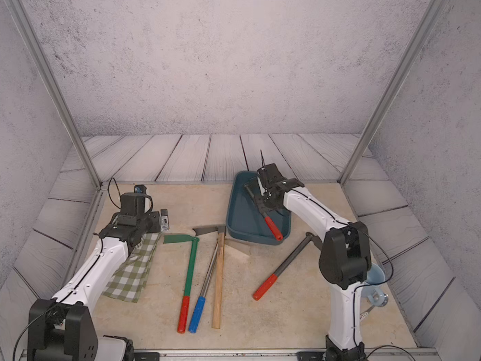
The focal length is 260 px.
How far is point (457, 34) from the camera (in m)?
0.69
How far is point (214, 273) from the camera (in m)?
0.92
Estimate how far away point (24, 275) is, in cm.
76.7
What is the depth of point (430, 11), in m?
0.74
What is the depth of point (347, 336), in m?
0.63
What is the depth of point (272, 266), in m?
0.95
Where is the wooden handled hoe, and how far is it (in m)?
(202, 229), 1.039 m
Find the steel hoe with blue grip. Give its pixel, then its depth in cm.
(198, 307), 85.1 cm
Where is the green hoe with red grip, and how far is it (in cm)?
(184, 309), 83.6 cm
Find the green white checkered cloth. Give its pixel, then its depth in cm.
(129, 284), 90.7 cm
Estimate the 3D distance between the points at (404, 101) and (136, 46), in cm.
91.8
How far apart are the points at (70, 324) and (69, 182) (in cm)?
75.8
